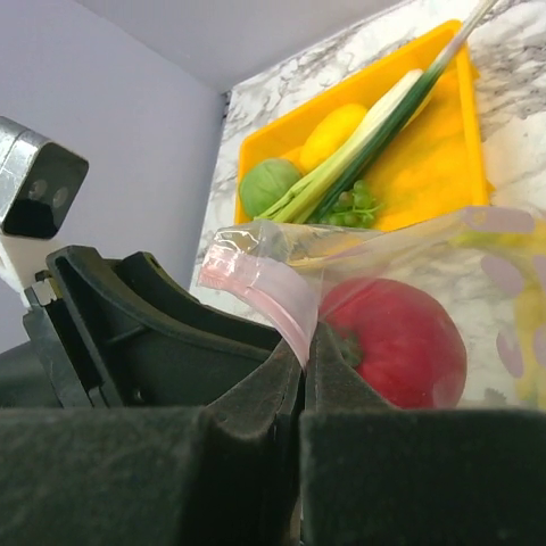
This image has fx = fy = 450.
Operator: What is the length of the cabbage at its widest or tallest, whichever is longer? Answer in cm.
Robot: around 8.9 cm
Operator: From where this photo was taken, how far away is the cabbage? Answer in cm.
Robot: Looks like 60.5 cm.
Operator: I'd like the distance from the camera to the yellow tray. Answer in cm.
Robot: Approximately 53.4 cm.
